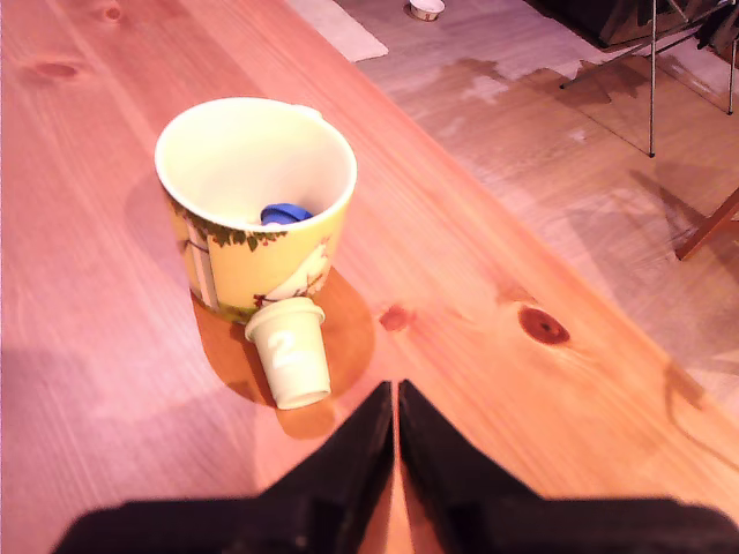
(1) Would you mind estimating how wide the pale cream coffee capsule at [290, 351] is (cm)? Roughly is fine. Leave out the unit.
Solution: 3
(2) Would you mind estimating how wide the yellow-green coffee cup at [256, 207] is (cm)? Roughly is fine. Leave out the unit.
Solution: 8
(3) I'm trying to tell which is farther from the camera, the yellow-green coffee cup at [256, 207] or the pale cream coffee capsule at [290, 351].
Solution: yellow-green coffee cup
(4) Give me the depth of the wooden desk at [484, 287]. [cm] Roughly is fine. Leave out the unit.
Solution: 30
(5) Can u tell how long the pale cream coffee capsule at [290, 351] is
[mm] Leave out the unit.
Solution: 47
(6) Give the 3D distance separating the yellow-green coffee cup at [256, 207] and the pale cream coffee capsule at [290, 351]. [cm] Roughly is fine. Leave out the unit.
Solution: 10
